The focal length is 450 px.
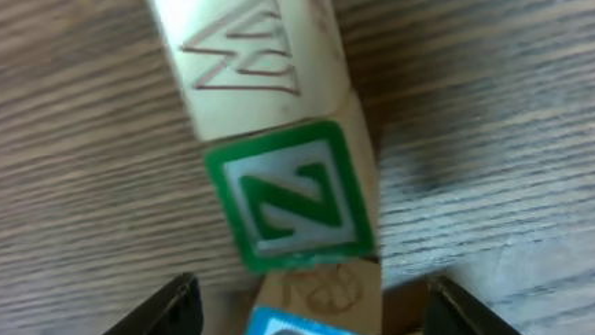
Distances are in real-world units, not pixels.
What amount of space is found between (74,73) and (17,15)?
0.021 meters

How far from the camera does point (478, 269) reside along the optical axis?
124 millimetres

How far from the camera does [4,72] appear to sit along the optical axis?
0.128 m

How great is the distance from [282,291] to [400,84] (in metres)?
0.058

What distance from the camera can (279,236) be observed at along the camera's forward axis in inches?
3.78

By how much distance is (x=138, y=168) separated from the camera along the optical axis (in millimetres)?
132

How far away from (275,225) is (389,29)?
0.053 metres

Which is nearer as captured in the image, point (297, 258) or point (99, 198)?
point (297, 258)

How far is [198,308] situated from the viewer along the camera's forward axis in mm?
98

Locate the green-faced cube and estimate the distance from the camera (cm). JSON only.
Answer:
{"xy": [293, 195], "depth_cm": 9.1}

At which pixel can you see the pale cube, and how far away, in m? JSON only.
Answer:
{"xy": [246, 41], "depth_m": 0.081}

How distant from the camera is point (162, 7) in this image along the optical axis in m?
0.082

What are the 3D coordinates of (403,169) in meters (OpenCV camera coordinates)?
(0.028, 0.000, 0.117)

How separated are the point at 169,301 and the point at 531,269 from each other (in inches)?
3.75

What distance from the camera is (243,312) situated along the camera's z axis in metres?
0.145

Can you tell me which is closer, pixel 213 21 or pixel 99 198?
pixel 213 21

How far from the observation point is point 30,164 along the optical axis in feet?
0.456

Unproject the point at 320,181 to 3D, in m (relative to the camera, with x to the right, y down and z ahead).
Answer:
(0.005, 0.003, 0.089)
